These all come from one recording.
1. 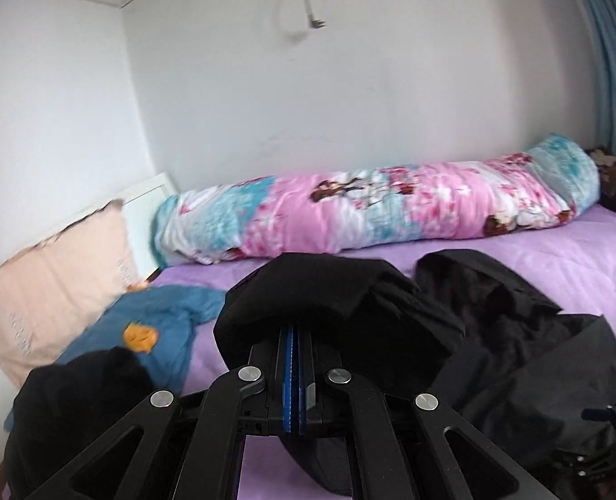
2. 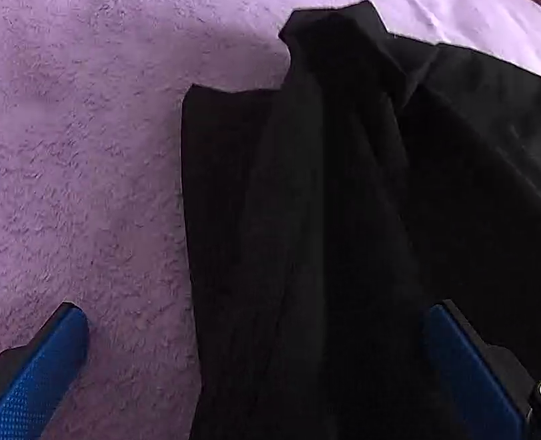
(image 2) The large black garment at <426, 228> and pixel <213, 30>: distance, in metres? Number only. 0.136
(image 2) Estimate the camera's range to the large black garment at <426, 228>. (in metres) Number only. 0.149
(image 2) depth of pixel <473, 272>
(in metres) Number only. 0.138
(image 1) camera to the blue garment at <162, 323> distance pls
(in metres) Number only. 0.638
